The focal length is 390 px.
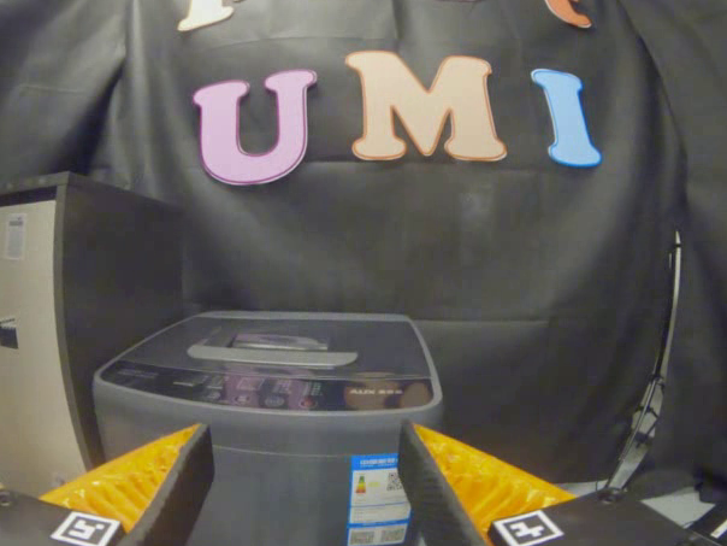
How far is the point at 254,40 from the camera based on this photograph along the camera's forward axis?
2.593 feet

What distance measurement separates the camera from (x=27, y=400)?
0.993 feet

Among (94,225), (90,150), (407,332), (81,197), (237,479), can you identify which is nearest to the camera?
(237,479)

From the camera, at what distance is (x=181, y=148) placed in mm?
802

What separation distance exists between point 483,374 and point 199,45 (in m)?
1.153

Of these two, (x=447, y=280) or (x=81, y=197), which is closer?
(x=81, y=197)

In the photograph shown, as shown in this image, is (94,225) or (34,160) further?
(34,160)

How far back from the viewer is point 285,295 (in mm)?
811

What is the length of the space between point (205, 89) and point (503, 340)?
0.950 meters

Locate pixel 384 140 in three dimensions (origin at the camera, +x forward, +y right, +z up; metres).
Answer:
(0.789, 0.050, 0.319)

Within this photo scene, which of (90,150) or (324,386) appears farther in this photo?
(90,150)

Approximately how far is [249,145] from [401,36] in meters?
0.476

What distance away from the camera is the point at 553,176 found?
79.4 centimetres

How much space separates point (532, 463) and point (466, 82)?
1062mm

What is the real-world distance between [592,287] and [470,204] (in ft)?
1.206

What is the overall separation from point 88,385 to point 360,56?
35.07 inches

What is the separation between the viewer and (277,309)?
0.812 metres

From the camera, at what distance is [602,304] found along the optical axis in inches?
31.79

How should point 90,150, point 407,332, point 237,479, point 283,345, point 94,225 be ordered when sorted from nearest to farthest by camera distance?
point 237,479 < point 94,225 < point 283,345 < point 407,332 < point 90,150

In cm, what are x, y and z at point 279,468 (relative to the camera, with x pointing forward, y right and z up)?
(29.4, -6.7, -19.2)

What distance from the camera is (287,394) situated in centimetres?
33.7

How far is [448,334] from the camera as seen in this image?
81.2 centimetres

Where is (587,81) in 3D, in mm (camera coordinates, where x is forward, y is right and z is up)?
(781, 599, 558)
